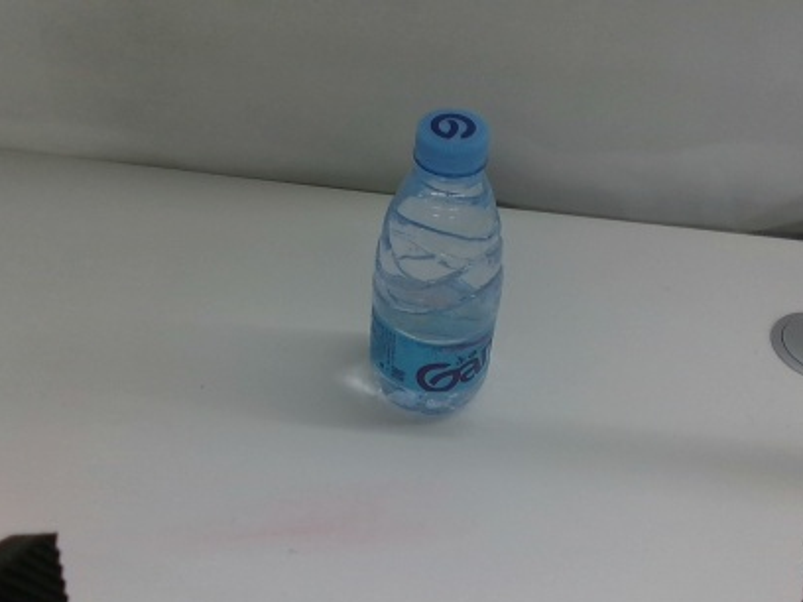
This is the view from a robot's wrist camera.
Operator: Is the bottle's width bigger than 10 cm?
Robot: no
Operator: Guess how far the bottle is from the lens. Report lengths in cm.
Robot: about 41.9 cm
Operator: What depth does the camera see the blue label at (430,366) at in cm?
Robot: about 45.3 cm
